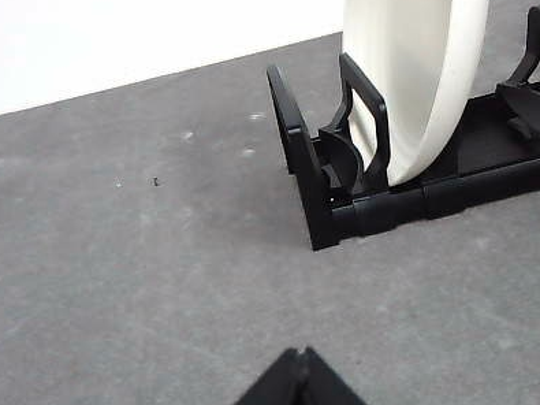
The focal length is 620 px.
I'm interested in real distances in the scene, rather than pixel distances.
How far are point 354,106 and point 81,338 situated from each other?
23.9 cm

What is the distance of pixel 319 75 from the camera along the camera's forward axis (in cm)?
63.3

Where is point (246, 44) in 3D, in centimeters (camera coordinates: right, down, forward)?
(-2.6, -18.3, 73.8)

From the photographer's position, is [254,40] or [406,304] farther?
[254,40]

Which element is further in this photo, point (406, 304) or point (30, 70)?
point (30, 70)

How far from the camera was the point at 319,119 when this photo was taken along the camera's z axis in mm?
540

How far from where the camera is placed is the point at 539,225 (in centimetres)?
34.3

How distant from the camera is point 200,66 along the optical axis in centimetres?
74.0

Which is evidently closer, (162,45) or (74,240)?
(74,240)

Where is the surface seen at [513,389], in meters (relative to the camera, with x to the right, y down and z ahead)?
(0.102, 0.078, 0.251)

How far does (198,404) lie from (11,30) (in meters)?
0.559

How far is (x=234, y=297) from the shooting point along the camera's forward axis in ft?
1.136

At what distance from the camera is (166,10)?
0.710 meters

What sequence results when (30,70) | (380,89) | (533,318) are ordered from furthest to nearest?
(30,70) > (380,89) > (533,318)

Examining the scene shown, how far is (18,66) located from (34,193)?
0.255 meters

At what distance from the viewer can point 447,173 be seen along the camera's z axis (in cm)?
36.5

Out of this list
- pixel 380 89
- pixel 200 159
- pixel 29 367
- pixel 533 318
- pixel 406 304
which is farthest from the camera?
pixel 200 159

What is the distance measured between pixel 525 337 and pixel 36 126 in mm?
558

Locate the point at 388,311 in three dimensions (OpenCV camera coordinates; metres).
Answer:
(0.060, 0.055, 0.309)

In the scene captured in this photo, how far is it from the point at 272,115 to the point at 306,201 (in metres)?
0.227

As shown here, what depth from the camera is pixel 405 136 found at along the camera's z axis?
0.360 metres

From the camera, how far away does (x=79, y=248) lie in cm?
43.2

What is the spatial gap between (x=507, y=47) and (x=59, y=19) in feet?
1.535
